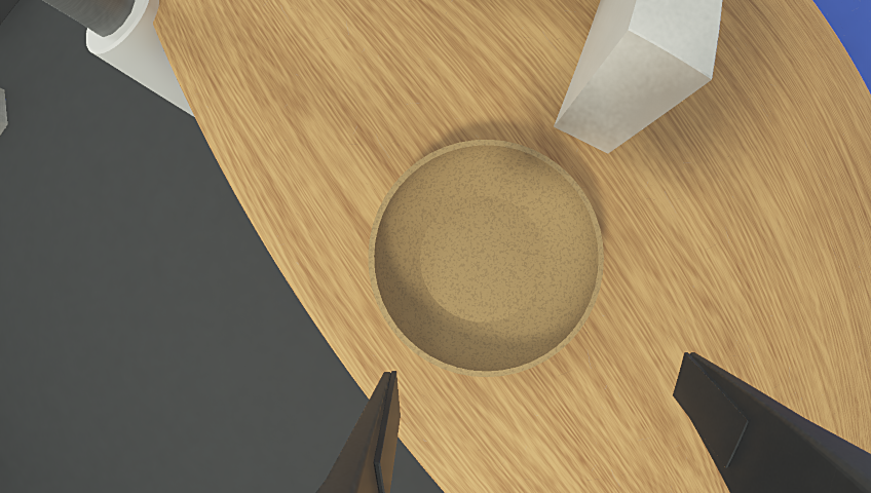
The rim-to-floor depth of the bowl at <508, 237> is 34 mm.
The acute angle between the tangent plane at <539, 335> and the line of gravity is 38°.
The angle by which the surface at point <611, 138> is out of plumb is 0°.
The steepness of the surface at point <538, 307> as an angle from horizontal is 33°.
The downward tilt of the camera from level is 87°.
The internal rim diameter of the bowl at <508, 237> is 133 mm.
